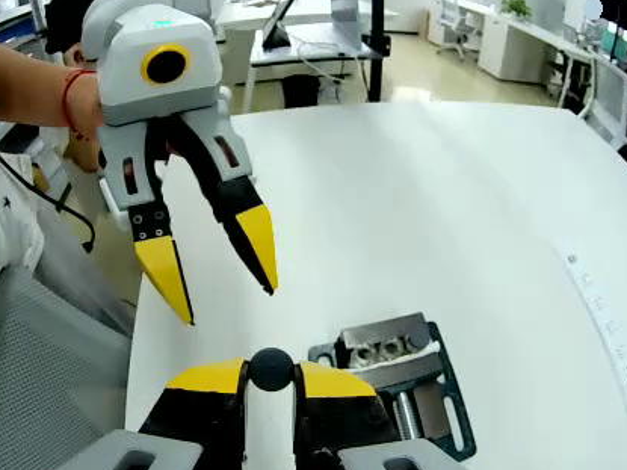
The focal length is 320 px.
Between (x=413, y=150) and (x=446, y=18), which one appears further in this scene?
(x=446, y=18)

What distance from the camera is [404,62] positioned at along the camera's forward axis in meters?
2.903

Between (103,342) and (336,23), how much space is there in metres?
0.885

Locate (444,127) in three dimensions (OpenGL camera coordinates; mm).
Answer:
(284, 216, -613)

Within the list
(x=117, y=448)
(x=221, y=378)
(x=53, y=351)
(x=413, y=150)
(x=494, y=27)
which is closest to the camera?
(x=117, y=448)

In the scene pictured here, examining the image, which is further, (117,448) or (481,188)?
(481,188)

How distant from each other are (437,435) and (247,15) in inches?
88.76

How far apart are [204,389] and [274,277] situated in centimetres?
10.1

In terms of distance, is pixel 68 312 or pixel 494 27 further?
pixel 494 27

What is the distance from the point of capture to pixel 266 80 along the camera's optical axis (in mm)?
2564

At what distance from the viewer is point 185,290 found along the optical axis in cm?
15.8

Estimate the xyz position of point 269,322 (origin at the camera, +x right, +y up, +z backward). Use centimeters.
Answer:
(-4.4, -9.2, -32.7)

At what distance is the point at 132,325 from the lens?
0.406 meters

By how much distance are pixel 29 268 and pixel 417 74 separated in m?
3.156

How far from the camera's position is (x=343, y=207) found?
44.6 centimetres

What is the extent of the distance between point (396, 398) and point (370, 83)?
0.813 m

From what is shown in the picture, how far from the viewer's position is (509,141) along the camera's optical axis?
596 millimetres

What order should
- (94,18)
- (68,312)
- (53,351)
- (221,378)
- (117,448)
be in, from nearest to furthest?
(117,448) < (221,378) < (94,18) < (53,351) < (68,312)

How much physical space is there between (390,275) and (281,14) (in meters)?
0.622

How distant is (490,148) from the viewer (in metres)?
0.568

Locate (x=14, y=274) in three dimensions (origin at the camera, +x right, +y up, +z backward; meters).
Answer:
(-0.257, -0.043, -0.189)

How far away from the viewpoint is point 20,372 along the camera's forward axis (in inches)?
6.81

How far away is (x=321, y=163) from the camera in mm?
516
